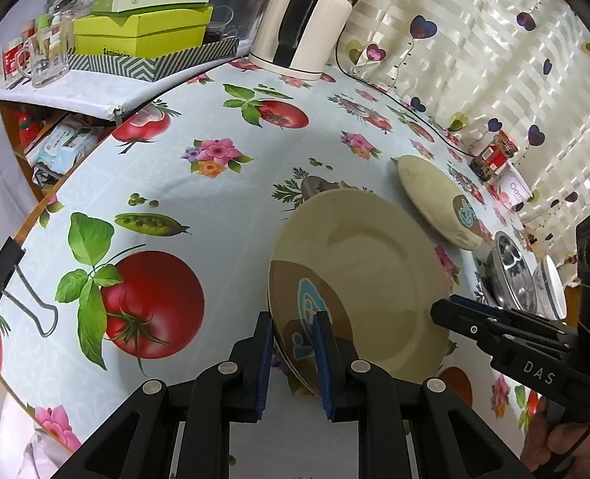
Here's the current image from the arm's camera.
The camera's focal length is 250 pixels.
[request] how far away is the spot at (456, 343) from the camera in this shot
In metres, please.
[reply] 0.182 m.
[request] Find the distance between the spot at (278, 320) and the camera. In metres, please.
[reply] 0.115 m.
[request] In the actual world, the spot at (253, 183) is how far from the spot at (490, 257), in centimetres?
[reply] 30.7 cm.
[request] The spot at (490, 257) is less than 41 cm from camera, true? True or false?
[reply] True.
